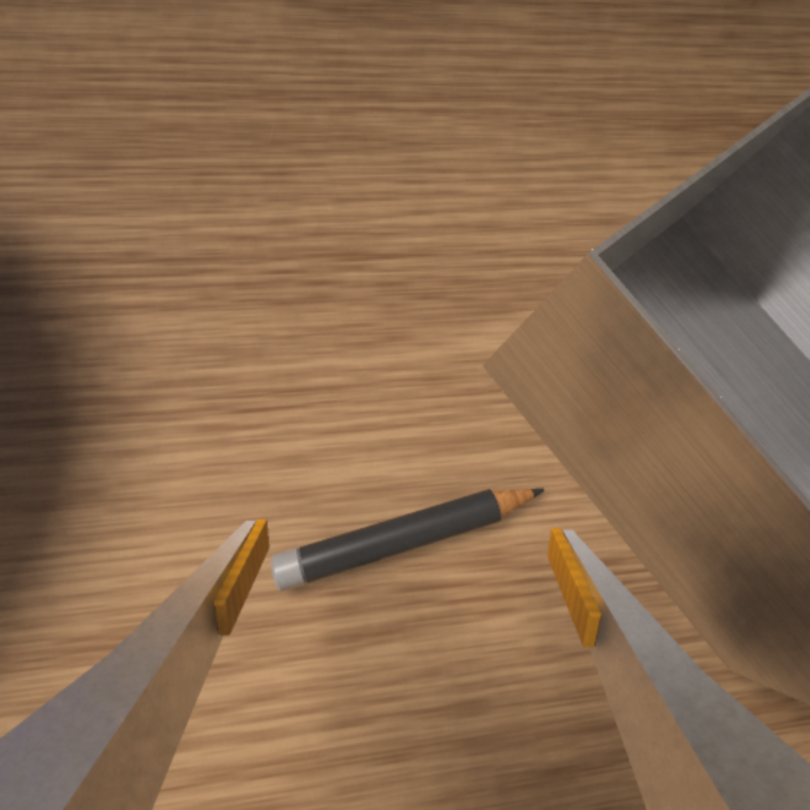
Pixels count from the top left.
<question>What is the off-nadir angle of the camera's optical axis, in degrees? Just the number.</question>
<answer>13</answer>
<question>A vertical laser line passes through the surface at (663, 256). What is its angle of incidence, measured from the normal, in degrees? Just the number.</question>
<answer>0</answer>
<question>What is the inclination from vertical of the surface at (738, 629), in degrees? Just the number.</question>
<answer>0</answer>
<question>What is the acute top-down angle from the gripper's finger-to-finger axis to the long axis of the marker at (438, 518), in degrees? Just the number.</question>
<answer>18</answer>
